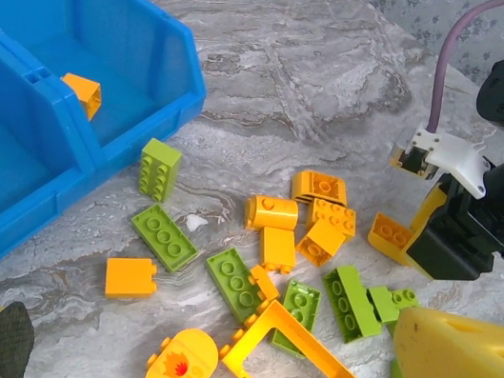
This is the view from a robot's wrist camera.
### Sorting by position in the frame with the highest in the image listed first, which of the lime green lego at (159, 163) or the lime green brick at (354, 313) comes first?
the lime green lego

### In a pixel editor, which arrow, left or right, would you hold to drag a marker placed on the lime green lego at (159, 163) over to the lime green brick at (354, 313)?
right

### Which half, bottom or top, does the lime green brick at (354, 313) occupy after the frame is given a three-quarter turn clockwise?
top

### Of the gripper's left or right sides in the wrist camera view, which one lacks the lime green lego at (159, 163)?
right

